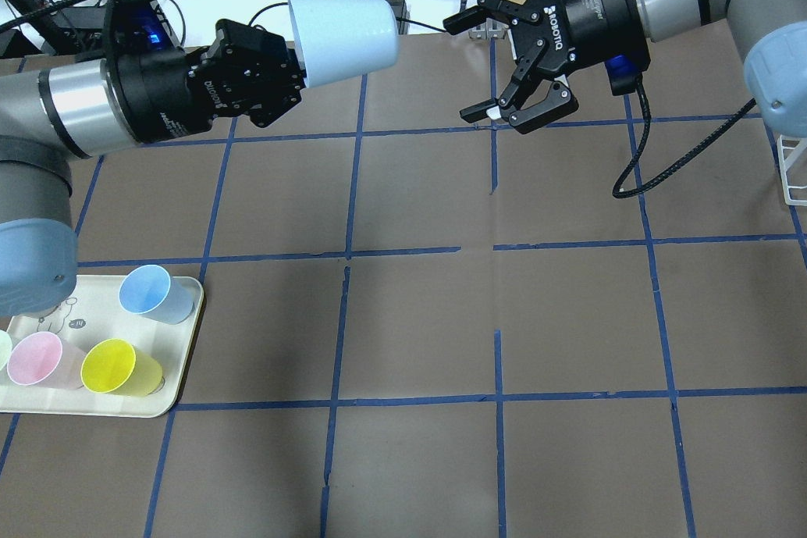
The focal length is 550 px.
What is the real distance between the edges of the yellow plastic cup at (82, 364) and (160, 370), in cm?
9.8
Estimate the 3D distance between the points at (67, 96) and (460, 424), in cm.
58.0
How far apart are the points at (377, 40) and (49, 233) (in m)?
0.294
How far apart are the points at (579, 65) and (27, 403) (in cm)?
92.4
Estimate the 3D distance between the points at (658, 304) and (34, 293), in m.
0.736
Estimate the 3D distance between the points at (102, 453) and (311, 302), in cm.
35.4
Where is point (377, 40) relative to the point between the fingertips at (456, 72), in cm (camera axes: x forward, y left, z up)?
-4.7, 6.7, 1.2
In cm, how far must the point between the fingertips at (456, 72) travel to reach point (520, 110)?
8.6
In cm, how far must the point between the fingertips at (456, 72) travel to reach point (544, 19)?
9.6
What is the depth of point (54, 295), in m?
0.415
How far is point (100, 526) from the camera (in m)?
0.743
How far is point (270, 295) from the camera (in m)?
0.871
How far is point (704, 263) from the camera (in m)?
0.855
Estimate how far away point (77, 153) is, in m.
0.455
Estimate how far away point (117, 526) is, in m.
0.742
